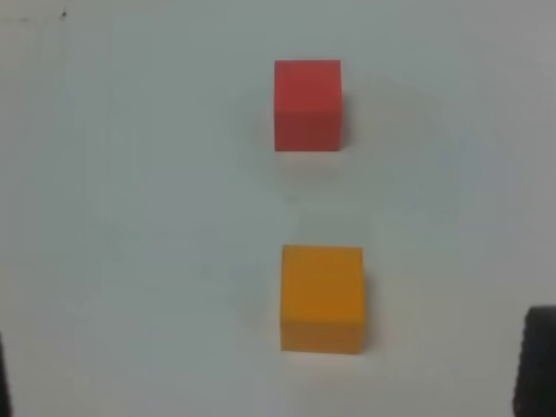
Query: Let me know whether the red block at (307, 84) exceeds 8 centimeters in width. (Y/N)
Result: N
